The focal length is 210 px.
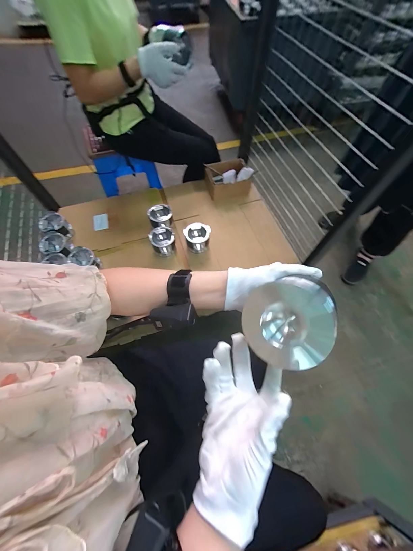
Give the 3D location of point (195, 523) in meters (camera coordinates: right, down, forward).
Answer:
(-0.012, 0.258, 0.222)

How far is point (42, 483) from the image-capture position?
0.148 meters

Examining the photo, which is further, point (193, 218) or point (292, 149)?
point (193, 218)

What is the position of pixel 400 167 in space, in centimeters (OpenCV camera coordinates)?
(42.0, -23.4, 46.1)

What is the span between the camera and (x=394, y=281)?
119.7 cm

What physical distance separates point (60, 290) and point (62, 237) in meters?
0.754

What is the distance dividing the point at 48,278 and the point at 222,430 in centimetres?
27.0

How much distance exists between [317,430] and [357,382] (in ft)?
0.929

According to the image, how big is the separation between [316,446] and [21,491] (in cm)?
109.7

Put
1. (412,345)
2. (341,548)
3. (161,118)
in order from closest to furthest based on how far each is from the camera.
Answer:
(341,548)
(161,118)
(412,345)

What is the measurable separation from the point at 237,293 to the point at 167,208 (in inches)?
29.49

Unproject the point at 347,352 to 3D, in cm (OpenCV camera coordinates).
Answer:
(68.9, 37.5, 104.0)

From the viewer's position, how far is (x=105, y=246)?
3.175ft

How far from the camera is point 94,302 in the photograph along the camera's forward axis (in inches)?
11.00

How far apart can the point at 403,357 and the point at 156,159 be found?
1512 millimetres

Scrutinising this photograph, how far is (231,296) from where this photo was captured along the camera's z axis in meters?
0.316

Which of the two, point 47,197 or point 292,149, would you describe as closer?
point 292,149

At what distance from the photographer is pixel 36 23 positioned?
4.384ft

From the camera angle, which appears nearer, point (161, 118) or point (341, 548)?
point (341, 548)

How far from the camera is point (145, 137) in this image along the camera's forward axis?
3.032ft

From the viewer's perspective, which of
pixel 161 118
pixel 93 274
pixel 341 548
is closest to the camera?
pixel 93 274

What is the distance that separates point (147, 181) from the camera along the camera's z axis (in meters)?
1.505

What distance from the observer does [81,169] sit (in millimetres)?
1456
